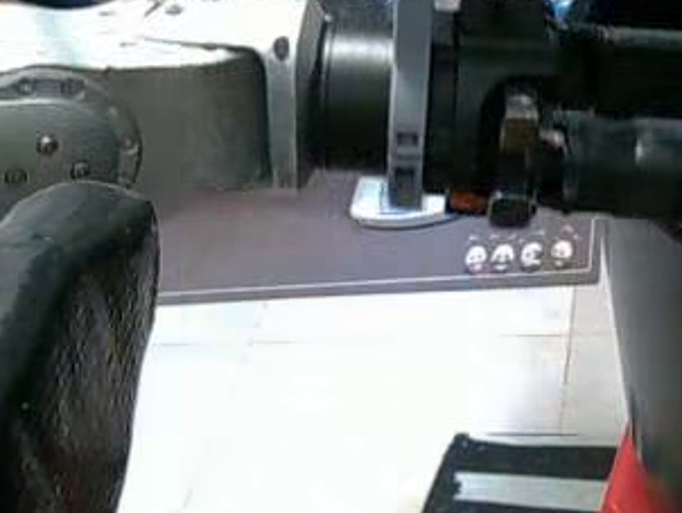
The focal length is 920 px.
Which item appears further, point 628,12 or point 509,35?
point 628,12

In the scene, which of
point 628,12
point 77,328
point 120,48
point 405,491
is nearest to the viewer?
point 77,328

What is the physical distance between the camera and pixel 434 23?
0.233 metres

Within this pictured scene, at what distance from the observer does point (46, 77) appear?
218 millimetres

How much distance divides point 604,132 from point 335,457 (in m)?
0.835

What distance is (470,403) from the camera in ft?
3.323

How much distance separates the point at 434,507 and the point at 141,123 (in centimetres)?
77.4

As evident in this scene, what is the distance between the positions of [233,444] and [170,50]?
0.902 m

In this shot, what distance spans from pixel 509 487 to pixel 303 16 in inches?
29.86

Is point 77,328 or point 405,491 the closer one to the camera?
point 77,328

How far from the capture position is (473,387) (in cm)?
102.2

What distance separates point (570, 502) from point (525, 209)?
2.341 ft

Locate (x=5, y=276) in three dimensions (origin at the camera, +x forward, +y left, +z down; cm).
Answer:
(7.2, 2.6, 0.1)

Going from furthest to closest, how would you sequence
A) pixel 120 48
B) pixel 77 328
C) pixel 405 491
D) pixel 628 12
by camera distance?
pixel 405 491 → pixel 628 12 → pixel 120 48 → pixel 77 328

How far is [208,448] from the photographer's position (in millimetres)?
1092

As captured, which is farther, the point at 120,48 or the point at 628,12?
the point at 628,12

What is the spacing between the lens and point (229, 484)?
105.2cm

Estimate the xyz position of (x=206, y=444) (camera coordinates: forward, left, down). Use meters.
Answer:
(1.099, 0.159, 0.219)

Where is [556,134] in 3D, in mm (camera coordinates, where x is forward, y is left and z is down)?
(234, -56, -32)

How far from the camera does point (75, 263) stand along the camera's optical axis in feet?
0.250

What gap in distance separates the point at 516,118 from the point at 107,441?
174 mm

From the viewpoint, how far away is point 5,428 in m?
0.062

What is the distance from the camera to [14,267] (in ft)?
0.238
